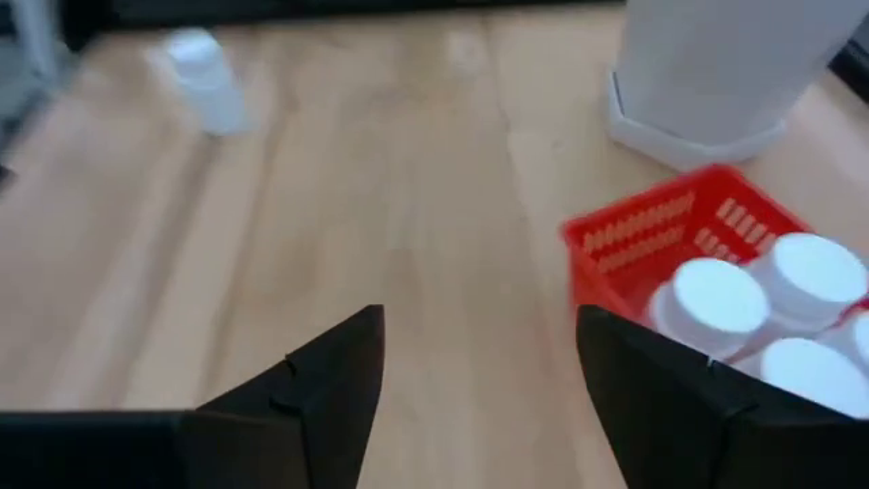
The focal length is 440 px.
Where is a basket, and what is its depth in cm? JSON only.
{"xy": [704, 216], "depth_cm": 25.7}
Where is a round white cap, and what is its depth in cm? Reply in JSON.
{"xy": [710, 311], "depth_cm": 17.2}
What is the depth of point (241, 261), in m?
0.29
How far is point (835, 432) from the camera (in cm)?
4.4
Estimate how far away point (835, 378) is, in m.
0.16
